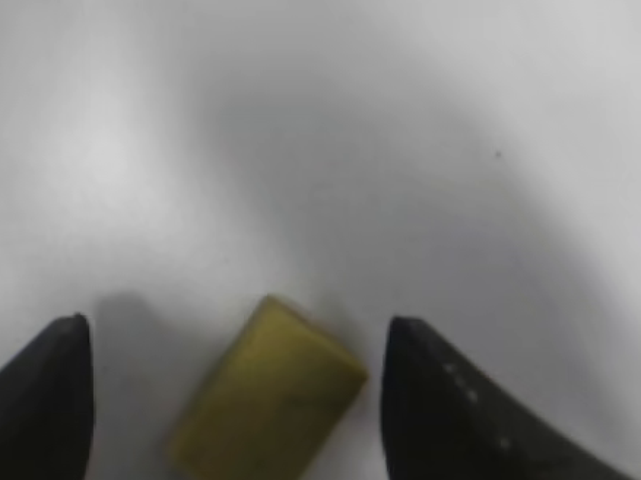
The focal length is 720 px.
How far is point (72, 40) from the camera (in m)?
0.137
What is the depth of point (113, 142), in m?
0.137
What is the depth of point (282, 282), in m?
0.139
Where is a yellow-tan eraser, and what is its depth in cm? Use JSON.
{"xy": [267, 407], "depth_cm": 12.9}
